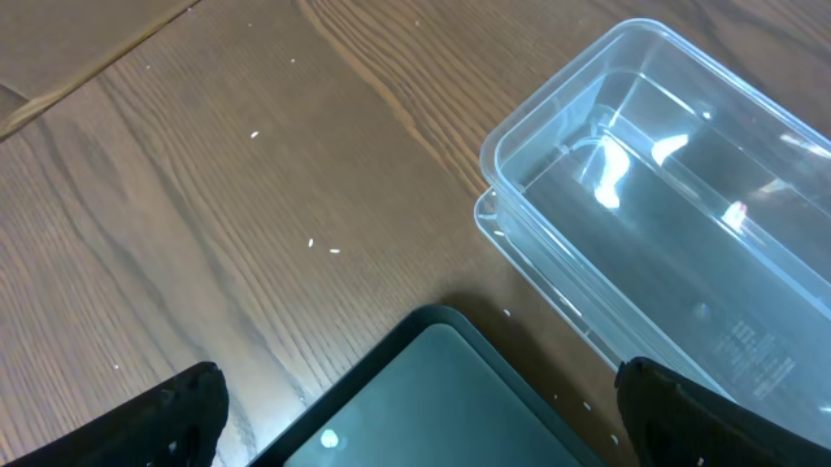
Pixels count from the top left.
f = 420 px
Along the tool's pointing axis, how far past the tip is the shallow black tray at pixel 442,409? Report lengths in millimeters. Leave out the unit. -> 136
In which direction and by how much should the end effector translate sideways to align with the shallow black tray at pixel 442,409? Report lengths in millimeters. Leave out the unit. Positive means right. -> +17
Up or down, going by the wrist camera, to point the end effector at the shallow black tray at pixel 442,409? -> down
